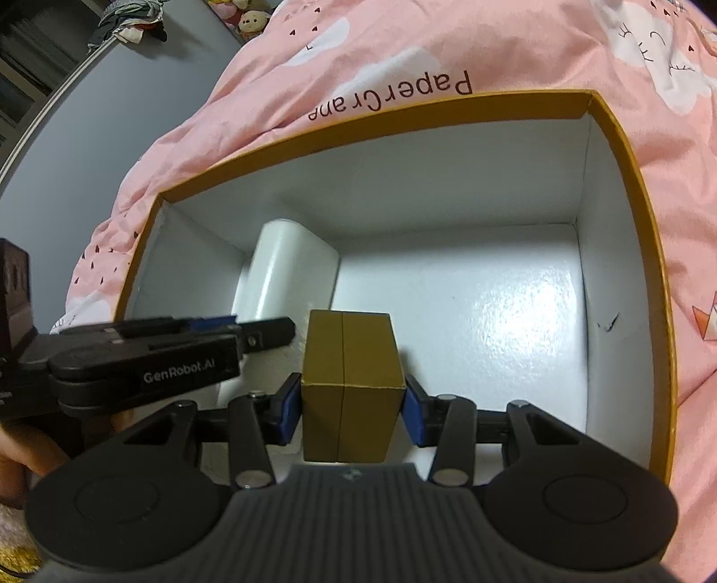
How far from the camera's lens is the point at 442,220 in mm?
223

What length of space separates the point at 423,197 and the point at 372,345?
0.109 m

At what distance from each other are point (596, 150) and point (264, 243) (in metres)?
0.212

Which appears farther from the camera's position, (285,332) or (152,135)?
(152,135)

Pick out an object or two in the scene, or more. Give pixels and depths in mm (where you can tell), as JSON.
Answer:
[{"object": "small gold box", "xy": [347, 381], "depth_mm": 121}, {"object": "grey wall", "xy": [90, 125]}]

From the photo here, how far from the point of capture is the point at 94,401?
85mm

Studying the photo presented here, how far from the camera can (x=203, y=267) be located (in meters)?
0.268

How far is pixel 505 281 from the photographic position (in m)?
0.206

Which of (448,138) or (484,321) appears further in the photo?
(484,321)

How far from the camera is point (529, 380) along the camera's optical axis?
180 millimetres

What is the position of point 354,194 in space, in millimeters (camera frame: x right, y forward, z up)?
(0, 208, 71)

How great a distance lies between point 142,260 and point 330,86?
0.874ft

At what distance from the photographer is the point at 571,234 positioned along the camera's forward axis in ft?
0.625

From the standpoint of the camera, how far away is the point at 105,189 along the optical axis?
1.028 m

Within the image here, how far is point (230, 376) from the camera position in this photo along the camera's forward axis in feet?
0.464

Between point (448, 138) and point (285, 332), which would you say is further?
point (285, 332)

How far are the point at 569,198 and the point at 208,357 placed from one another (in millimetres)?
216

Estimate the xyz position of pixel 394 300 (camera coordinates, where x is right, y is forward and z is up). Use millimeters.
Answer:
(29, 236, 3)
